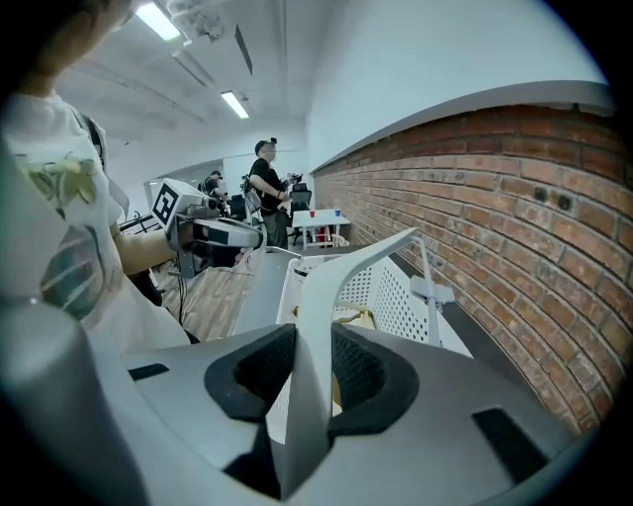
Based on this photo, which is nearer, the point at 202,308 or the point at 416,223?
the point at 416,223

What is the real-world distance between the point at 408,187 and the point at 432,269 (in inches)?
16.73

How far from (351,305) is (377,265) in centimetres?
15.8

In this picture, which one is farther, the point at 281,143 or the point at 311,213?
the point at 281,143

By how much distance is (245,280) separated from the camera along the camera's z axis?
6.118ft

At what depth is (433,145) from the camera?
0.450m

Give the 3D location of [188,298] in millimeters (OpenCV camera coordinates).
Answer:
(-1576, 608, 1493)

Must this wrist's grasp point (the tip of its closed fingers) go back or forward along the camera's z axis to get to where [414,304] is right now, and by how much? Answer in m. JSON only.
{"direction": "forward", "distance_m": 0.141}

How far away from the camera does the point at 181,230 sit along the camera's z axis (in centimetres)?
18.8

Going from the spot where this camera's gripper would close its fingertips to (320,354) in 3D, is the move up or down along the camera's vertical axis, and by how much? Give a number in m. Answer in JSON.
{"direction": "down", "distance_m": 0.025}

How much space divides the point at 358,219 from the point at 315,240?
553 mm

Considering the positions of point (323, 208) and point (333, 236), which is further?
point (323, 208)

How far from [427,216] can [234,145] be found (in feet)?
15.148

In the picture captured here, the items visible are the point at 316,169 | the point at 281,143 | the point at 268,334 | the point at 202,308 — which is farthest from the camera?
the point at 281,143

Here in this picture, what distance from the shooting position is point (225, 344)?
66mm

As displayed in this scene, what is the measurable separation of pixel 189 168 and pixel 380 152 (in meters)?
5.106

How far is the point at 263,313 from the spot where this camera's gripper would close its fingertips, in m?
0.445

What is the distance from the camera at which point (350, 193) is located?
147.4cm

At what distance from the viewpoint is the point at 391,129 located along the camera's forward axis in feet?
1.884

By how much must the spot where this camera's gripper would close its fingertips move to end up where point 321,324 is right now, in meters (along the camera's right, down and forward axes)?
(0.013, 0.006, 0.006)

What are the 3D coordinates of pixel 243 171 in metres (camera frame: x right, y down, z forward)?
(-1.938, -2.158, 3.593)

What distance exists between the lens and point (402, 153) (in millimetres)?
654

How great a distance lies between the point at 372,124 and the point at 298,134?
3656mm

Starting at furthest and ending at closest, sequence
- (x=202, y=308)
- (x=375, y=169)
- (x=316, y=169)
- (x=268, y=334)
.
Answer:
(x=316, y=169), (x=202, y=308), (x=375, y=169), (x=268, y=334)

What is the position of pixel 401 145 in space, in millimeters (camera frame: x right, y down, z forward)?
(466, -566, 645)

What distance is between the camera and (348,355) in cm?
8.3

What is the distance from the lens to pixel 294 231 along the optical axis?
3090 millimetres
